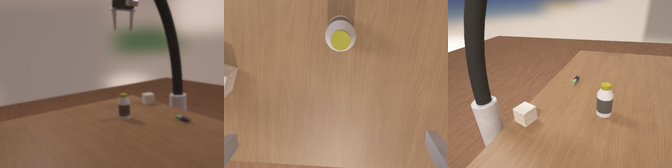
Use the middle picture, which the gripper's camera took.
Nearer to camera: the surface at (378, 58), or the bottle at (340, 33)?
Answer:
the bottle at (340, 33)
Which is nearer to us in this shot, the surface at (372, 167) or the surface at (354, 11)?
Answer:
the surface at (354, 11)
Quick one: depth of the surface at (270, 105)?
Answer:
20.5 in
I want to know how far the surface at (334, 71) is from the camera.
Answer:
19.2 in
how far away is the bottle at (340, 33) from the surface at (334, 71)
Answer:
5.7 in
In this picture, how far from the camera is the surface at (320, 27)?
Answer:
17.9 in
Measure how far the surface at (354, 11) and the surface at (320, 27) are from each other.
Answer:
2.8 in
